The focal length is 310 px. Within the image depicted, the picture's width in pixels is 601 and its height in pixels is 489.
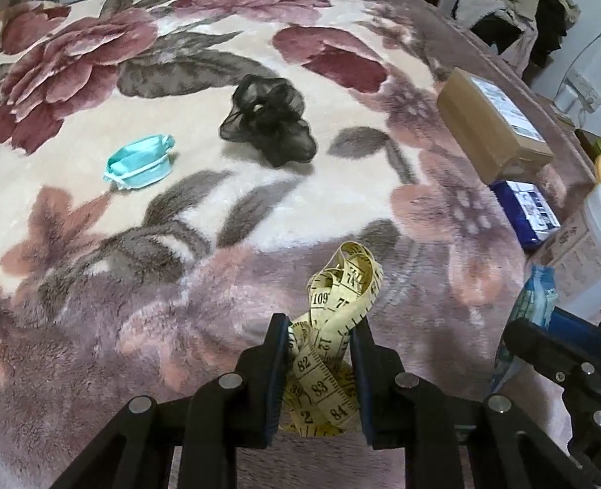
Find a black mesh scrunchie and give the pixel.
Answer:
(269, 120)

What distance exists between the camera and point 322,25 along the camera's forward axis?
0.488m

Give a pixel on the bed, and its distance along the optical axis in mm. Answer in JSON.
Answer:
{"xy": [77, 312], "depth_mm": 212}

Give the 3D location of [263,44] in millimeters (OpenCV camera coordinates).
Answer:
(-69, -336, 437)

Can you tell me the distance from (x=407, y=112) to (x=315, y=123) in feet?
0.460

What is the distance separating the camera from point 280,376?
0.088m

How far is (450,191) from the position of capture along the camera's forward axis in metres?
0.299

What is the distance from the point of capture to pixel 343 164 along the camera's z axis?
31.2 cm

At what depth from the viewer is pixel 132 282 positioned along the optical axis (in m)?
0.226

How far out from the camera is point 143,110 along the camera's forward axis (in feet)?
1.162

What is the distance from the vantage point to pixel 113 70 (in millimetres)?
409

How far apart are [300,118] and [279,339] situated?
0.232 metres

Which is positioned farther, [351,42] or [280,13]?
[280,13]

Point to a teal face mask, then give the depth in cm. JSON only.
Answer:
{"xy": [140, 162], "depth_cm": 26.1}

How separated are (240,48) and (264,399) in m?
0.512

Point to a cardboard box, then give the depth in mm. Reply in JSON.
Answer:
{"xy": [494, 125], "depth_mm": 303}

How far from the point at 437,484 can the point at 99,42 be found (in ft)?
2.589

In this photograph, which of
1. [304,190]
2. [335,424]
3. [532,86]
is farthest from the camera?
[532,86]

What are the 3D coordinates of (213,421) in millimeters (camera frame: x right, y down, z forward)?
(-22, 42, 62)

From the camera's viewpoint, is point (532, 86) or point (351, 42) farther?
point (532, 86)

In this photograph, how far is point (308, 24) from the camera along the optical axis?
1.611ft

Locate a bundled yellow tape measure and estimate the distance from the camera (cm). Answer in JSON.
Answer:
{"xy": [335, 312], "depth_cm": 10.7}
